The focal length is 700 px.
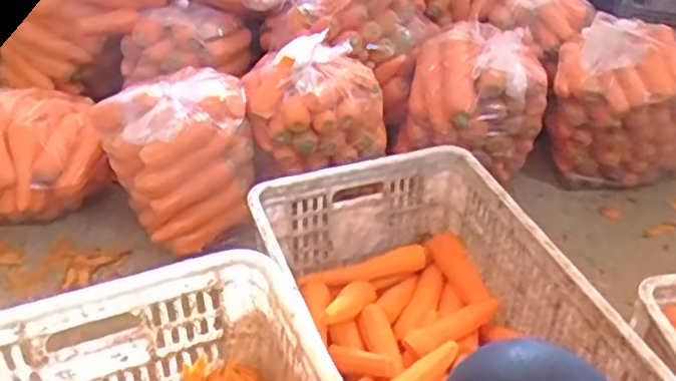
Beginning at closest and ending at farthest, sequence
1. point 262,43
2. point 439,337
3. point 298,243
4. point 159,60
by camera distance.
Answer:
1. point 439,337
2. point 298,243
3. point 159,60
4. point 262,43

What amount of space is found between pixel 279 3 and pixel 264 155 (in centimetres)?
42.6

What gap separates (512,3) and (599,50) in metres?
0.35

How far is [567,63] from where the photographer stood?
1.39 metres

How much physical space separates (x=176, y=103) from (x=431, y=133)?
492mm

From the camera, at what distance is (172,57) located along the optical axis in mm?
1441

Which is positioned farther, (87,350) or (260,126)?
(260,126)

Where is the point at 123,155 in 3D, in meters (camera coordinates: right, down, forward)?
(-0.362, -0.059, 1.186)

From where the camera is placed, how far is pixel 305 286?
3.549 feet

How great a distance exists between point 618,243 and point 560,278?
531mm

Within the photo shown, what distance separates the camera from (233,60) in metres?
1.52

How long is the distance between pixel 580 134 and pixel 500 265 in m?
0.47

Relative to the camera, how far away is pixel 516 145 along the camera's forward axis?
141.6 cm

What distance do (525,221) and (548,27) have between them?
0.73 metres

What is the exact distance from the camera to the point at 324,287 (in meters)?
1.11

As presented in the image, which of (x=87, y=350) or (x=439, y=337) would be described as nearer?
(x=87, y=350)

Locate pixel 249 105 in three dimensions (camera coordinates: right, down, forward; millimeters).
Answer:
(-169, -162, 1337)

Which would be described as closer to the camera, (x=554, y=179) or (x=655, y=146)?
(x=655, y=146)

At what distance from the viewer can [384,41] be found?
1.47 metres

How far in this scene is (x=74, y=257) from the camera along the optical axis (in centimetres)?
128.8

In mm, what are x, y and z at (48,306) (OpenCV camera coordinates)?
(-315, 126, 763)

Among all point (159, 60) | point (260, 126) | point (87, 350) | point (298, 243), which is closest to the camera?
point (87, 350)

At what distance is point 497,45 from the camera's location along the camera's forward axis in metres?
1.30
